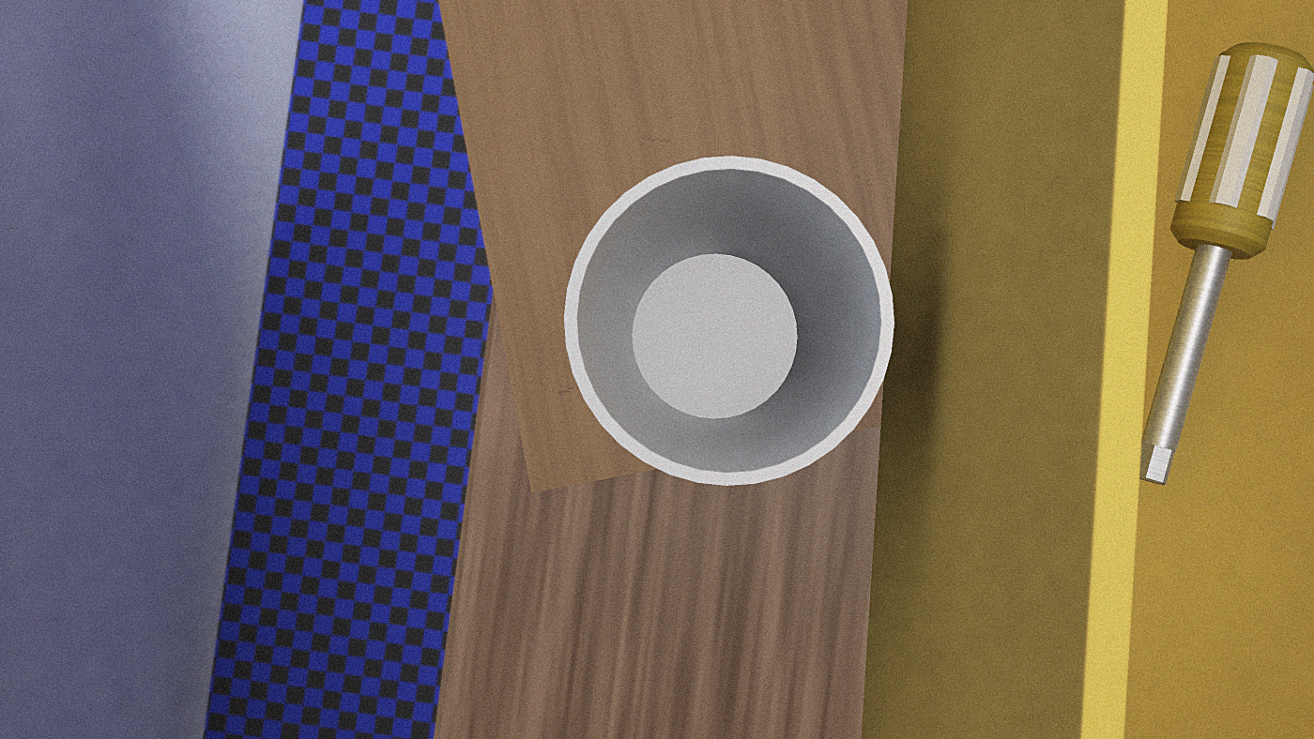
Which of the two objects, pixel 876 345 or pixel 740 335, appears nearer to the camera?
pixel 876 345

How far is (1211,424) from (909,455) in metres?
0.108

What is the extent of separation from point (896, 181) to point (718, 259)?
0.057m

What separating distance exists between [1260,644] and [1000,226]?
20.6cm

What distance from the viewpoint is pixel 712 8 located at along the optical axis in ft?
1.476

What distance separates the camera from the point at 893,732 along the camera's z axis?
390 millimetres

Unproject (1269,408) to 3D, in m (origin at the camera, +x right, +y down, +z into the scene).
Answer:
(0.178, 0.011, 0.445)

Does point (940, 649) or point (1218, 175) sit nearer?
point (940, 649)

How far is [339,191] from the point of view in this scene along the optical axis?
122.6 centimetres

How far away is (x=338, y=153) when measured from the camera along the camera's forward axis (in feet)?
4.025

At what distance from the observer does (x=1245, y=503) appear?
1.457 ft

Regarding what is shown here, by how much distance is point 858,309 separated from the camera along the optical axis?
0.376 metres

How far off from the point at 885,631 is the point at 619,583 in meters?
0.080

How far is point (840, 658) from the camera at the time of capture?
0.447 metres

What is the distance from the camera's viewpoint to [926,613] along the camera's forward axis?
35.6cm

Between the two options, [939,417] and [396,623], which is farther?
[396,623]

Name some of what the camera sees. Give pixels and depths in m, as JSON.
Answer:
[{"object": "cup", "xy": [728, 321], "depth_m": 0.444}]

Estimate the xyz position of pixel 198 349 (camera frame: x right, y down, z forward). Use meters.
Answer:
(-0.322, -0.014, 1.073)
